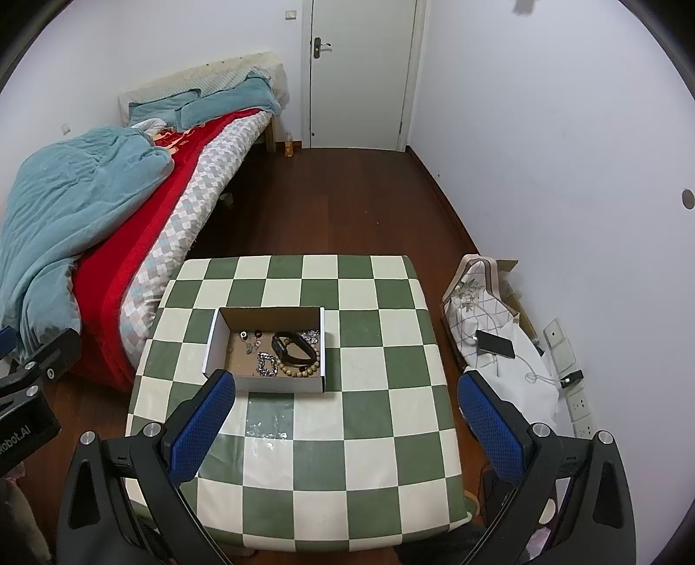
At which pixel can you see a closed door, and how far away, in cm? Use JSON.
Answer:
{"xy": [361, 74], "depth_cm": 160.5}

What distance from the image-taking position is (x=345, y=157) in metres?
2.023

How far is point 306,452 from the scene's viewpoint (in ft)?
1.130

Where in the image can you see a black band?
(296,347)

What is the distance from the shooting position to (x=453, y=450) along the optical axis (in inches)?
13.78

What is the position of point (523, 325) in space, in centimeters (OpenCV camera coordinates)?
(65.6, 11.1, 83.1)

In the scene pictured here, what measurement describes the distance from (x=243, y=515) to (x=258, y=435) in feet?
0.448

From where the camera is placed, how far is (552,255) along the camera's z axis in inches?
28.11

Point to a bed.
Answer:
(109, 209)

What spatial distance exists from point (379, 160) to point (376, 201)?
717 mm

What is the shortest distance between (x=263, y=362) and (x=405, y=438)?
26.3 cm

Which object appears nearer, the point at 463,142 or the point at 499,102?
the point at 499,102

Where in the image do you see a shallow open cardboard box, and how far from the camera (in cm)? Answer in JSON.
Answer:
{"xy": [265, 383], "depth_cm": 36.4}

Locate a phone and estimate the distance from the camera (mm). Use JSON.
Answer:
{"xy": [495, 344], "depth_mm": 749}

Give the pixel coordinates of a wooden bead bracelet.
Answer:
[300,372]

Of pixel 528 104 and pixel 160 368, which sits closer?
pixel 160 368

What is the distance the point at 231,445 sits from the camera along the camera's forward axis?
1.106 ft

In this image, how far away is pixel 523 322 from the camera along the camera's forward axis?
833mm

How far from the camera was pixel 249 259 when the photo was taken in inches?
23.08

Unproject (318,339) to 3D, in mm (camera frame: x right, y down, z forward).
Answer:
(-48, 78, 464)

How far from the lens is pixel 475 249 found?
1.252m

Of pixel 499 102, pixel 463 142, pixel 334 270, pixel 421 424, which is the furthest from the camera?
pixel 463 142

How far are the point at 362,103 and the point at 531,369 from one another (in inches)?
86.82
